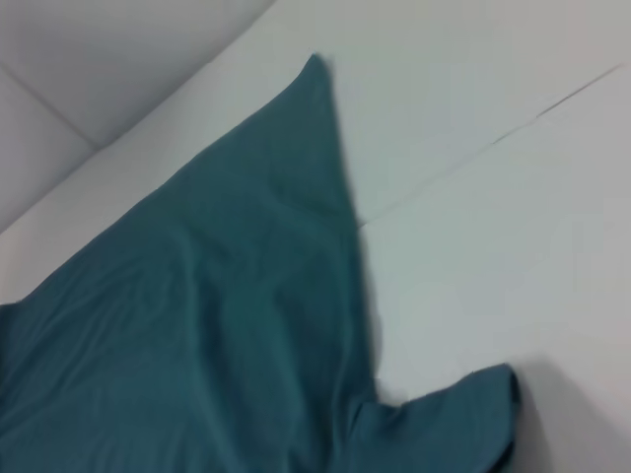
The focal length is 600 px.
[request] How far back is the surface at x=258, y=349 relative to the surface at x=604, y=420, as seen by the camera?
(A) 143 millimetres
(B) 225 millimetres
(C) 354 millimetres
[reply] (A)
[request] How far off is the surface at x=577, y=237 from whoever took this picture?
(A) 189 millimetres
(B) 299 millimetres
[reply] (B)
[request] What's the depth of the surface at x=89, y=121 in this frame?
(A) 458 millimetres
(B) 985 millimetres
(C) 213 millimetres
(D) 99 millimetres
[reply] (B)
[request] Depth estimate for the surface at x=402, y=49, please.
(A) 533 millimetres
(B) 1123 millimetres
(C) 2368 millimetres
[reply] (A)
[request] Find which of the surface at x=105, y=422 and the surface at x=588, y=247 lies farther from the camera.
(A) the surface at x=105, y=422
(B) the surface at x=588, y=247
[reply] (A)
